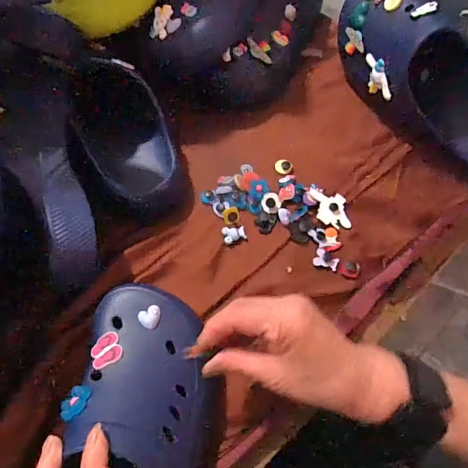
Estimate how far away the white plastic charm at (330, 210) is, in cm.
45.4
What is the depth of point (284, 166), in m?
0.486
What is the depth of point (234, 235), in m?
0.433
